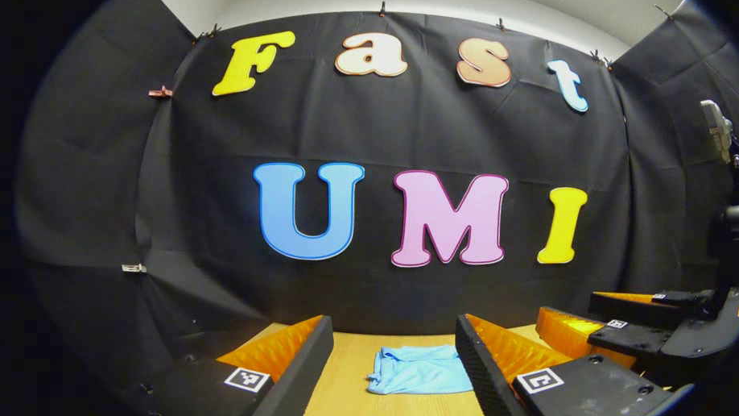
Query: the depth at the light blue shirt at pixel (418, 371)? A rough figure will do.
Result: 517 mm
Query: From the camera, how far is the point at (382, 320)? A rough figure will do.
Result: 718 mm
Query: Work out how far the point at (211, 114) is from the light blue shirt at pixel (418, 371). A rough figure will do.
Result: 1026 mm
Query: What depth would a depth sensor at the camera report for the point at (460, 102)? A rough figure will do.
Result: 647 mm
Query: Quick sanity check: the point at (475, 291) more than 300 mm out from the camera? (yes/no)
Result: yes
